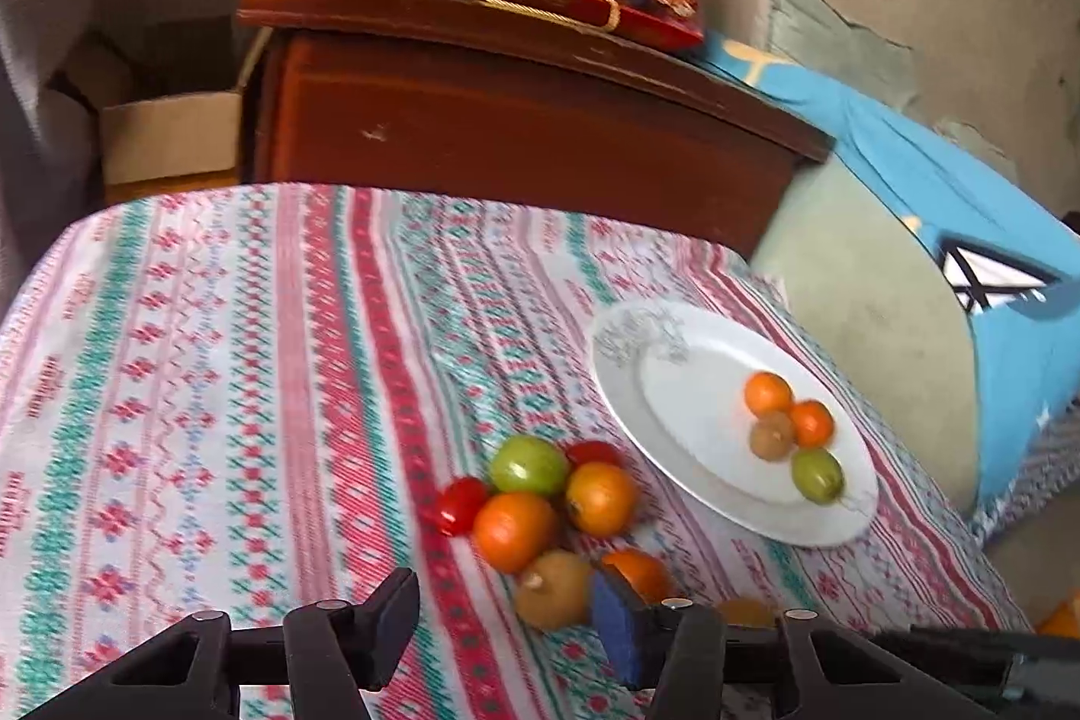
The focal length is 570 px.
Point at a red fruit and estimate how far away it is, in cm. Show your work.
Pixel: (456, 509)
Edges: (443, 535), (475, 476)
Size in the image = √((475 − 443)² + (535 − 476)²) = 67 px
True size ≈ 2.6 cm
Depth = focal length × true size / size in the image = 570 × 2.6 / 67 = 22.1 cm
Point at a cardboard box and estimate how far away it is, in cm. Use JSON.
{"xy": [176, 141], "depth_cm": 36.0}
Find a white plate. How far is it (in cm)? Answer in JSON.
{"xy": [672, 368], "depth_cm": 34.0}
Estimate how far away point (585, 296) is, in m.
0.374
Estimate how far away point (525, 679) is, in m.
0.184
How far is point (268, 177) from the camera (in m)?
0.321
